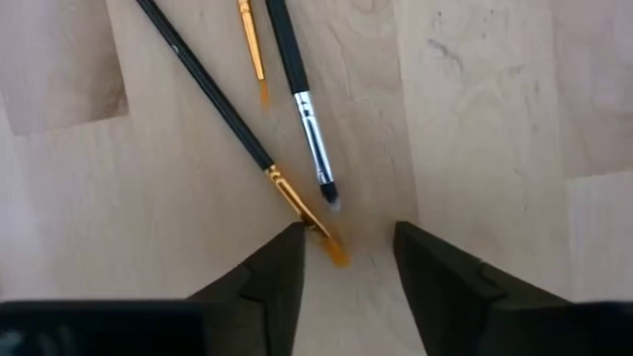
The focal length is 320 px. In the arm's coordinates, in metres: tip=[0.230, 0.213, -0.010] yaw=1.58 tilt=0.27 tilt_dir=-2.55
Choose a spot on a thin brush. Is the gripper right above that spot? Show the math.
Thin brush: at (231, 118)
Spot straight below the gripper: (348, 234)
Gap right in the picture ≈ -0.038 m
Gap up in the picture ≈ 0.039 m
Picture right, in the arm's axes = (cos(yaw), sin(yaw)) = (cos(1.58), sin(1.58)) = (-0.009, 1.000)
Picture up, in the arm's axes = (-sin(yaw), cos(yaw)) = (-1.000, -0.009)
Move = gap right × picture right + gap up × picture up = -0.038 × (-0.009, 1.000) + 0.039 × (-1.000, -0.009) = (-0.039, -0.038) m
New position = tip + move = (0.230, 0.213) + (-0.039, -0.038) = (0.191, 0.175) m
Length of the move = √((-0.039)² + (-0.038)²) = 0.054 m
Lined up (within 0.02 m)? 0.054 ≥ 0.02, so no
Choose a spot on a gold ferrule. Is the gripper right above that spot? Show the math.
Gold ferrule: at (244, 14)
Spot straight below the gripper: (348, 234)
Gap right in the picture ≈ -0.032 m
Gap up in the picture ≈ 0.070 m
Picture right, in the arm's axes = (cos(yaw), sin(yaw)) = (cos(1.58), sin(1.58)) = (-0.009, 1.000)
Picture up, in the arm's axes = (-sin(yaw), cos(yaw)) = (-1.000, -0.009)
Move = gap right × picture right + gap up × picture up = -0.032 × (-0.009, 1.000) + 0.070 × (-1.000, -0.009) = (-0.070, -0.033) m
New position = tip + move = (0.230, 0.213) + (-0.070, -0.033) = (0.160, 0.180) m
Length of the move = √((-0.070)² + (-0.033)²) = 0.077 m
Lined up (within 0.02 m)? 0.077 ≥ 0.02, so no
